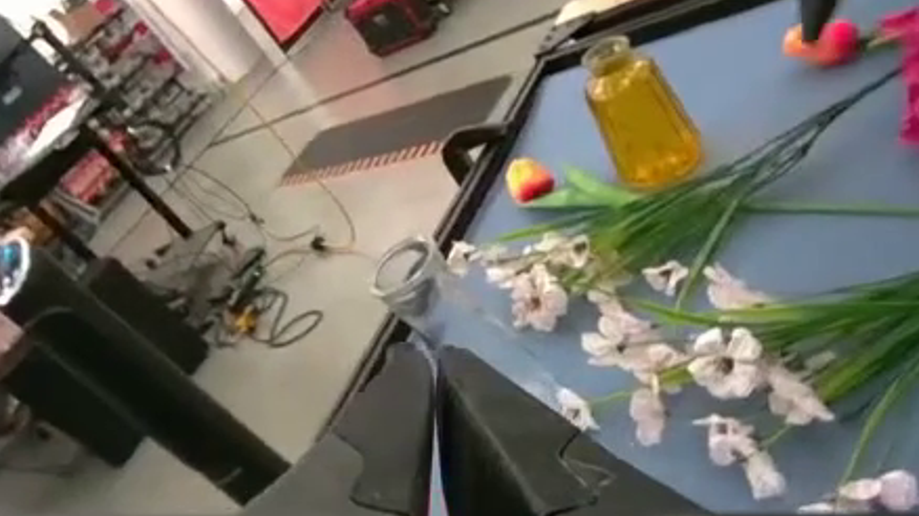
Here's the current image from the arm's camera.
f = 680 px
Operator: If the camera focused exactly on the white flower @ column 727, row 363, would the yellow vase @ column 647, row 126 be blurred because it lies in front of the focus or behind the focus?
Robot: behind the focus
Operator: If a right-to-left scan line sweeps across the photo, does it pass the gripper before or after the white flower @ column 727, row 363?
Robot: after
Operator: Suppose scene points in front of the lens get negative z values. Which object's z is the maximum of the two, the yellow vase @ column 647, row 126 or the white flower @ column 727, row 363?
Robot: the white flower
